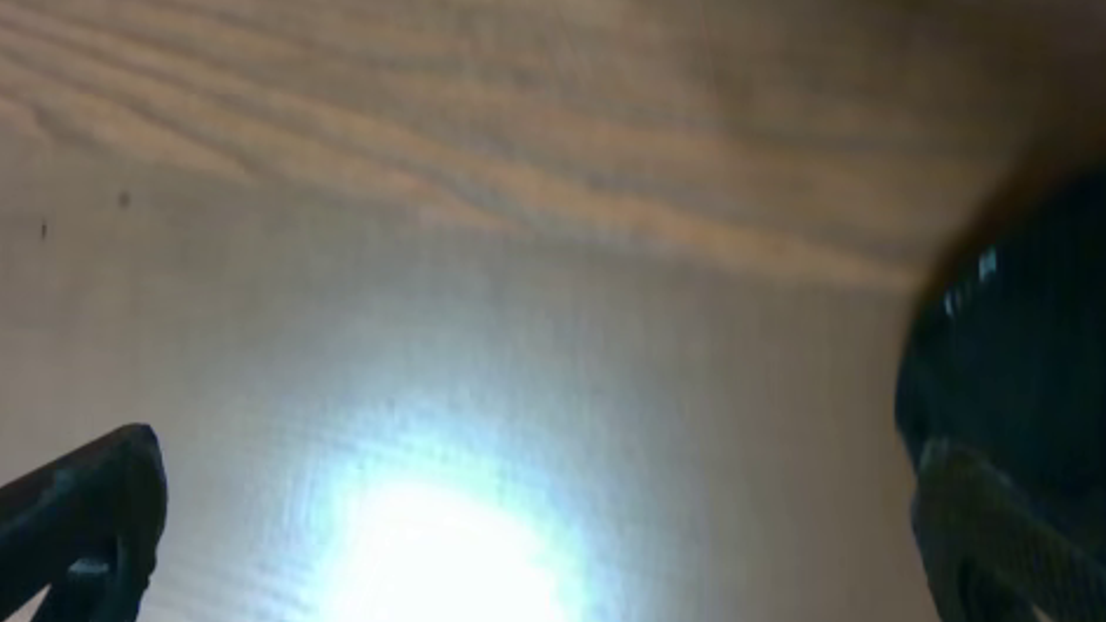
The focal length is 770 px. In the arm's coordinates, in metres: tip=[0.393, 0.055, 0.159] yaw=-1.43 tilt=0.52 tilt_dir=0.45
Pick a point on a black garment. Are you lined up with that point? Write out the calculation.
Black garment: pixel (1100, 353)
Going straight down, the gripper lands at: (622, 347)
Gap right in the picture ≈ 0.125 m
Gap up in the picture ≈ 0.007 m
Picture right, in the arm's axes = (cos(yaw), sin(yaw)) = (cos(-1.43), sin(-1.43)) = (0.140, -0.990)
Picture up, in the arm's axes = (-sin(yaw), cos(yaw)) = (0.990, 0.140)
Move = gap right × picture right + gap up × picture up = 0.125 × (0.140, -0.990) + 0.007 × (0.990, 0.140) = (0.024, -0.123) m
Goal = tip + move = (0.393, 0.055) + (0.024, -0.123) = (0.417, -0.068) m
Length of the move = √(0.024² + (-0.123)²) = 0.125 m
Lined up (within 0.02 m)? 0.125 ≥ 0.02, so no
